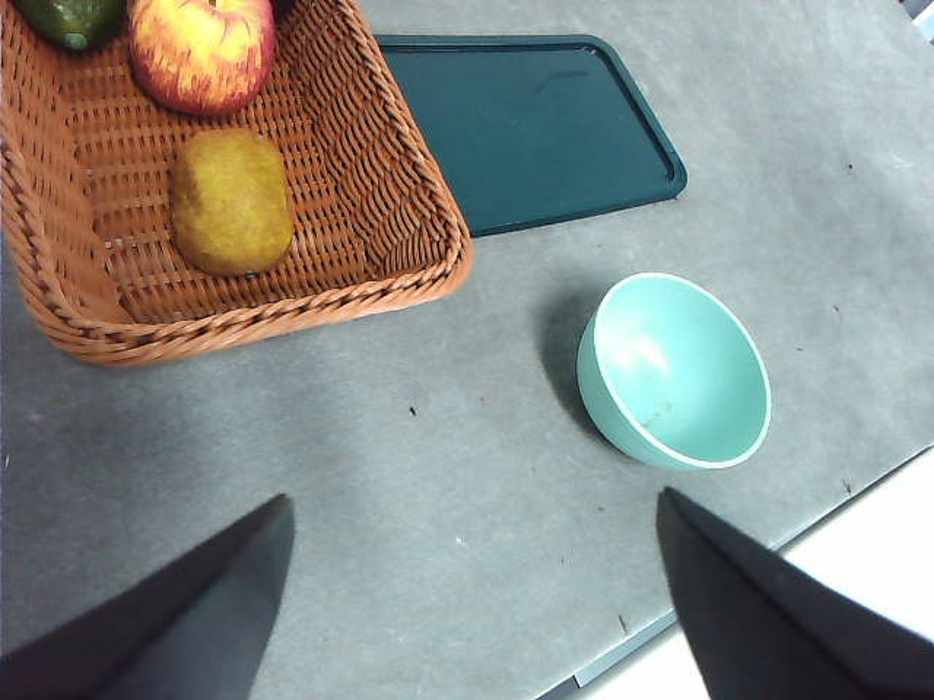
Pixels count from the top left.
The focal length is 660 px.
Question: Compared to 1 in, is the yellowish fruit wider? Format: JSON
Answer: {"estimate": true}

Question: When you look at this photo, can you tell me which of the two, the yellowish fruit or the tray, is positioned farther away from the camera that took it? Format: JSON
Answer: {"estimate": "tray"}

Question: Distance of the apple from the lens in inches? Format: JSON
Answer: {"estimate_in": 12.6}

